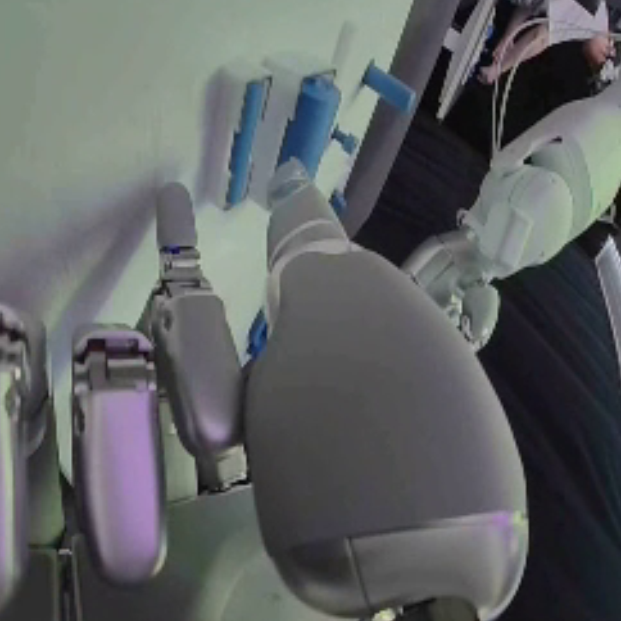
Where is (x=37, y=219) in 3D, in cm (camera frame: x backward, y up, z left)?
(-8.1, 2.2, 8.2)

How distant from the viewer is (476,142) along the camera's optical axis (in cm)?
194.1

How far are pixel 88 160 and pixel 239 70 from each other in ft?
0.228

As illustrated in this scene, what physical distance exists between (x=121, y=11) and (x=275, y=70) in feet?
0.263

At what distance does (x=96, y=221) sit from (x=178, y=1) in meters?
0.068

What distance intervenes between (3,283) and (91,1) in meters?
0.073

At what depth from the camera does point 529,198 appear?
342 millimetres

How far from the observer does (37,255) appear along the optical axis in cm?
8.7

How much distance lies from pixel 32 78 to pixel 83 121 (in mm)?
21

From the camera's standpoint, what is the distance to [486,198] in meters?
0.386

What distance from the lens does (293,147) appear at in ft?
0.558

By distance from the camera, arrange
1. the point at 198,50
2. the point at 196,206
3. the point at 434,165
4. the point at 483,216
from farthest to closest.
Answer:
the point at 434,165, the point at 483,216, the point at 196,206, the point at 198,50

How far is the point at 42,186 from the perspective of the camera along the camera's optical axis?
7.8cm

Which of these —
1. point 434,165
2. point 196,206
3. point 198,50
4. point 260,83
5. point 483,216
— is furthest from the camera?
point 434,165

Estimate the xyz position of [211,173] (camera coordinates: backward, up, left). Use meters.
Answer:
(-0.153, 0.052, 0.046)

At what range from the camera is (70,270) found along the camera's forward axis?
0.103 metres

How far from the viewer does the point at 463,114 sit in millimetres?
1941

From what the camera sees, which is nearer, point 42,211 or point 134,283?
point 42,211

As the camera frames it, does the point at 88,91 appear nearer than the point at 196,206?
Yes

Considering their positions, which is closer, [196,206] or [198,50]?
[198,50]

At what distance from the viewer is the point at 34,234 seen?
8.3 centimetres

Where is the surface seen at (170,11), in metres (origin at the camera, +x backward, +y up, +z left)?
(-0.088, 0.078, 0.042)

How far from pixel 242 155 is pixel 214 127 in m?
0.016
